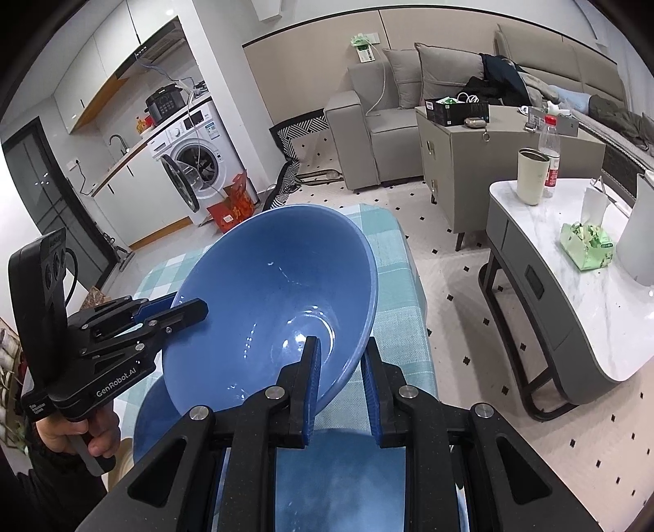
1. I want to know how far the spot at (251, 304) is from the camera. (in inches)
About 8.3 inches from the camera.
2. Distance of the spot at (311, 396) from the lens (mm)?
The depth is 82 millimeters.
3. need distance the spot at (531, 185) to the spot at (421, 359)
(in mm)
approx 521 millimeters
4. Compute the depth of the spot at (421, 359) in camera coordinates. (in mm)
Close to 250 millimeters.
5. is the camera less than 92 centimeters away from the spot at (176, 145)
no
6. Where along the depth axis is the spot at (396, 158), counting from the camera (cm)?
Depth: 119.0 centimeters.
